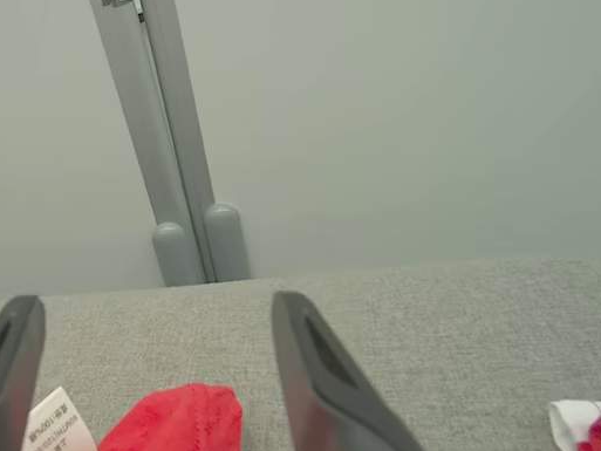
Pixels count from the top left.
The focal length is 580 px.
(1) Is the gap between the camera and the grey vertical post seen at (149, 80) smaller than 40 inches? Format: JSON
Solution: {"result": true}
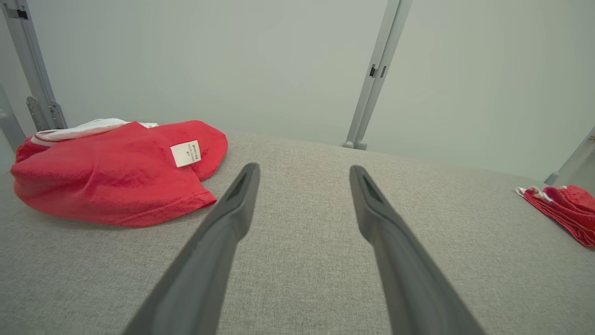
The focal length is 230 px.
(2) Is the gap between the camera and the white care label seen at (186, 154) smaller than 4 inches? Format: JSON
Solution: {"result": false}
